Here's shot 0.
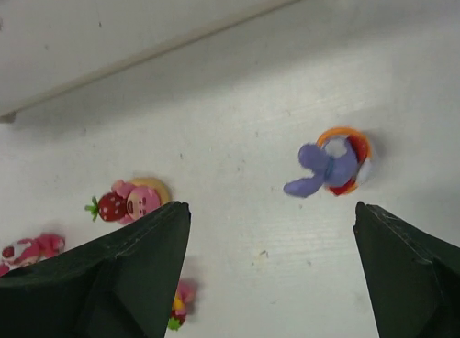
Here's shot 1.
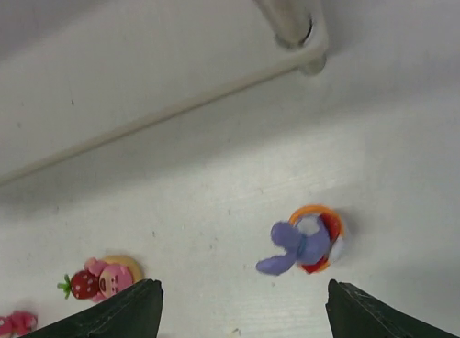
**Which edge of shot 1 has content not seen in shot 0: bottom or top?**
top

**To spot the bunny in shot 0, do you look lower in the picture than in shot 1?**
no

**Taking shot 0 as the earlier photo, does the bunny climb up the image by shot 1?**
no

